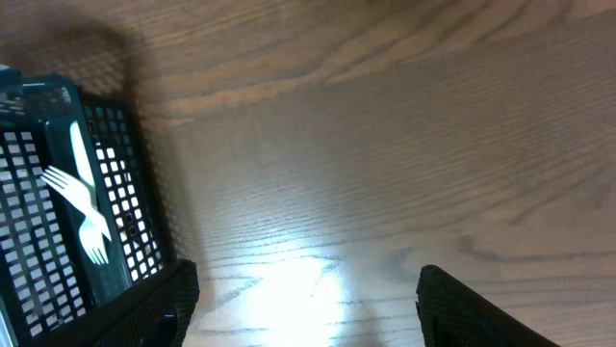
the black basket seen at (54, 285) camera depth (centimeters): 31.6
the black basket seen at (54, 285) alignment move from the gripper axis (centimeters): left: 25.7, then down: 16.5
